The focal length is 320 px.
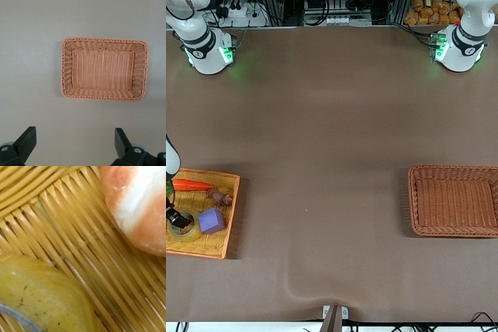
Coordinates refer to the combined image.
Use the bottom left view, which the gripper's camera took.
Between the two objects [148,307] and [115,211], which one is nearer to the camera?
[115,211]

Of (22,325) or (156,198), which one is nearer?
(156,198)

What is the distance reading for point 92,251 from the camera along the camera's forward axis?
0.572 ft

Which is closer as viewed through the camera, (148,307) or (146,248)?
(146,248)

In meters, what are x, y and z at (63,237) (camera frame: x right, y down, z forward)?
(-0.011, -0.006, 0.173)

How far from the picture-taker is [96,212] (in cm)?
17.0

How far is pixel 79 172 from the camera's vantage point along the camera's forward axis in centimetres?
17.1

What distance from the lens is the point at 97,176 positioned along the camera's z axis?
169 millimetres

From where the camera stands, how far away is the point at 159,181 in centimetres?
12.8

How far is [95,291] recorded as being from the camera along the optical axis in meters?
0.174

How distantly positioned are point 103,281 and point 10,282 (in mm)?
62

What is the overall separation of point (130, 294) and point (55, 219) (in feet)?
0.187

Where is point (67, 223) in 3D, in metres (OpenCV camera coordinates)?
(-0.008, -0.013, 0.172)

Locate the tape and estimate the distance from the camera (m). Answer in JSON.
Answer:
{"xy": [64, 312], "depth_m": 0.125}

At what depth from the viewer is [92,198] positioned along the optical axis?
17.0cm

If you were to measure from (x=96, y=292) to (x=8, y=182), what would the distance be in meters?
0.073

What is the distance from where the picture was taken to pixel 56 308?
12.5 centimetres
